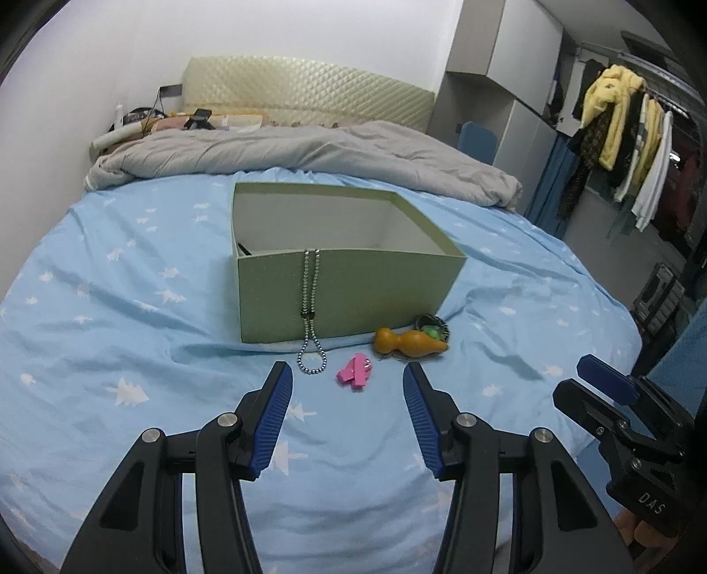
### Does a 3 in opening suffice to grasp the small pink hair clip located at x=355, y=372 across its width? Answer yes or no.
Yes.

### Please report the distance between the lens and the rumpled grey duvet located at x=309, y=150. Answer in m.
Looks like 0.707 m.

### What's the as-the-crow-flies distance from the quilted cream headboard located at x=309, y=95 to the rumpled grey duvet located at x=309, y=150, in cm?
~113.1 cm

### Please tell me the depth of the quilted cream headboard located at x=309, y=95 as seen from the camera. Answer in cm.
The quilted cream headboard located at x=309, y=95 sits about 140.4 cm away.

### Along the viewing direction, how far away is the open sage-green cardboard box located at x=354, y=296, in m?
About 0.266 m.

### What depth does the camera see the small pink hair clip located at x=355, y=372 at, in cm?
About 25.1 cm.

